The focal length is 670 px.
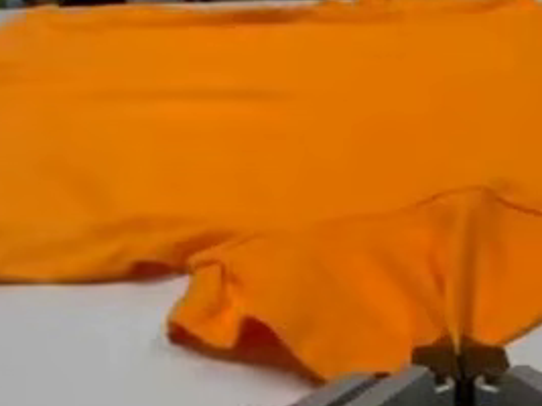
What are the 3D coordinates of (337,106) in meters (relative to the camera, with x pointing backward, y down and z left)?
(-0.416, -0.060, -0.043)

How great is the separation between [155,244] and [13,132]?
18.6 centimetres

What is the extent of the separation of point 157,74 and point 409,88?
7.45 inches

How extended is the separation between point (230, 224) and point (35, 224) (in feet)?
0.302

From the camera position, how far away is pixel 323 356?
0.779ft

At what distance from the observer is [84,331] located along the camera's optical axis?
0.263 metres

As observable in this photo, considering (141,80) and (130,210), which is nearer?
(130,210)

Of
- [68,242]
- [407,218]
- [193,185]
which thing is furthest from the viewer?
[193,185]

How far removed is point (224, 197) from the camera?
33.4 cm

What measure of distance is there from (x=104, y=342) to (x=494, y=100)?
0.863ft

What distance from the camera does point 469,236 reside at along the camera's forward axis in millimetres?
253

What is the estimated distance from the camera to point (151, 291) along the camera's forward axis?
0.917 feet

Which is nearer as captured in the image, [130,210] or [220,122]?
[130,210]

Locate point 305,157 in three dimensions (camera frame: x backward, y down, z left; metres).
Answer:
(-0.362, -0.024, -0.020)

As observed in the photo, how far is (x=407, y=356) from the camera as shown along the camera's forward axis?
0.797 ft

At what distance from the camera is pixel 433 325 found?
240mm

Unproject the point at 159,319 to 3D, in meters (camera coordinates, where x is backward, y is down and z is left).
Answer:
(-0.263, 0.043, 0.040)

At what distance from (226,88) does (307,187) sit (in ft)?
0.530

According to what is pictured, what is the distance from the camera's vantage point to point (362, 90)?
0.435 m

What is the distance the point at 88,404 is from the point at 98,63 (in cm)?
37.1

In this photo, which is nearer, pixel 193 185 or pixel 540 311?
pixel 540 311

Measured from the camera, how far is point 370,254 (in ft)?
0.840

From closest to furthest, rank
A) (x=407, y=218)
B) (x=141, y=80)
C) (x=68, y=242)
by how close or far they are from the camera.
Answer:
(x=407, y=218), (x=68, y=242), (x=141, y=80)
